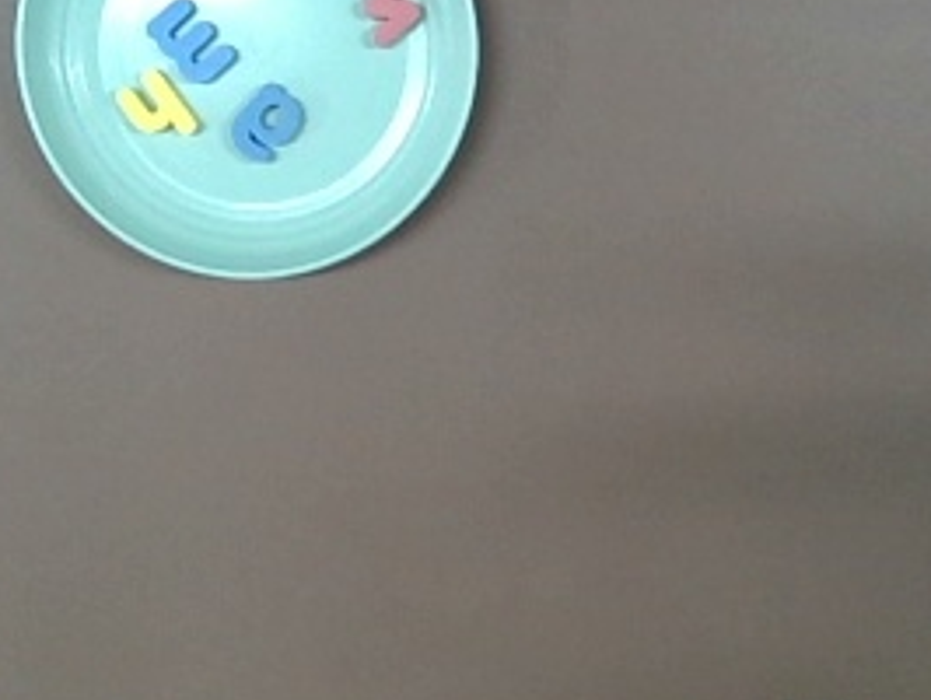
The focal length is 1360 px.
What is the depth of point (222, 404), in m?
0.63
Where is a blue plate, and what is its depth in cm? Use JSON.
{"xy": [243, 19], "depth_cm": 60.1}
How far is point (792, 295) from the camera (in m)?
0.64
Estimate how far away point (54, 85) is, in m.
0.59
